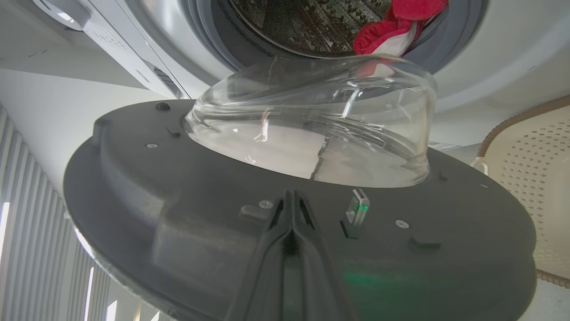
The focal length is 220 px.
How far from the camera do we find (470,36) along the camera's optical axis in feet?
0.756

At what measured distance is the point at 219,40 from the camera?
0.291 meters

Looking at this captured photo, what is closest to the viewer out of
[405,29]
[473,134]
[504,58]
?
[504,58]

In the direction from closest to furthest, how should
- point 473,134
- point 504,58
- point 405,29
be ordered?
1. point 504,58
2. point 405,29
3. point 473,134

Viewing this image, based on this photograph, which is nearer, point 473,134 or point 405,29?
point 405,29

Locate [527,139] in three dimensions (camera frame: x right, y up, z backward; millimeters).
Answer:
(397, 64, -336)

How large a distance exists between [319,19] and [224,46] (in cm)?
36.0

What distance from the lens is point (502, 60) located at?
250mm

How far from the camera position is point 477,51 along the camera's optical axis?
250mm

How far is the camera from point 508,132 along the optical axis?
1.106 ft

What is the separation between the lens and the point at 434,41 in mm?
265

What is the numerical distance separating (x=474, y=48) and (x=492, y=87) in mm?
79

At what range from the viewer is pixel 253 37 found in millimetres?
379

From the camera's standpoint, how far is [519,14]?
0.621 ft

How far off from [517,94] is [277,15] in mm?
468

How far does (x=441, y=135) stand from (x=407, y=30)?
0.278 metres

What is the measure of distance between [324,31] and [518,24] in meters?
0.401

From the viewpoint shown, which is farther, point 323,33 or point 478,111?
point 323,33

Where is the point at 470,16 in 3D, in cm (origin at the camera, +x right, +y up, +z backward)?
(18.5, 16.2, -20.4)

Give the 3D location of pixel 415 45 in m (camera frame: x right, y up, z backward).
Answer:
(0.195, 0.200, -0.318)

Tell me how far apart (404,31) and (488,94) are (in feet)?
0.491

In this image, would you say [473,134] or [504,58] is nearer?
[504,58]

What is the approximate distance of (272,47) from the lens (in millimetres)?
417
